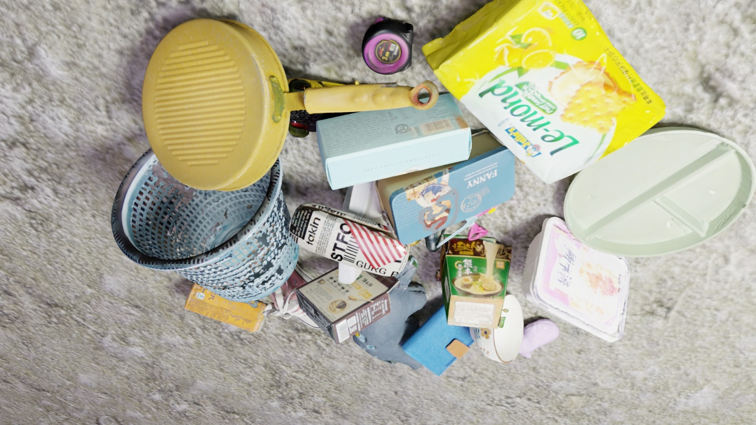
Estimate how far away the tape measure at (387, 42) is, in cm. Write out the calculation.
Edges: (386, 17), (386, 74)
Physical size ≈ 6.4 cm
Size in pixels = 74 - 17 = 57 px
Focal length ≈ 540 px
Depth = focal length · physical size / size in pixels = 540 · 6.4 / 57 = 60.6 cm
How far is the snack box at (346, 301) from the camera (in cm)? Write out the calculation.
Edges: (312, 321), (394, 277)
Physical size ≈ 14.4 cm
Size in pixels = √((394 - 312)² + (321 - 277)²) = 93 px
Depth = focal length · physical size / size in pixels = 540 · 14.4 / 93 = 83.6 cm
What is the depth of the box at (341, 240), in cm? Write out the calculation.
Edges: (290, 218), (408, 260)
Physical size ≈ 16.3 cm
Size in pixels = √((408 - 290)² + (260 - 218)²) = 125 px
Depth = focal length · physical size / size in pixels = 540 · 16.3 / 125 = 70.4 cm
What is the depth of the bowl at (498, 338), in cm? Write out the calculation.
Edges: (478, 346), (521, 306)
Physical size ≈ 10.0 cm
Size in pixels = √((521 - 478)² + (346 - 306)²) = 59 px
Depth = focal length · physical size / size in pixels = 540 · 10.0 / 59 = 91.5 cm
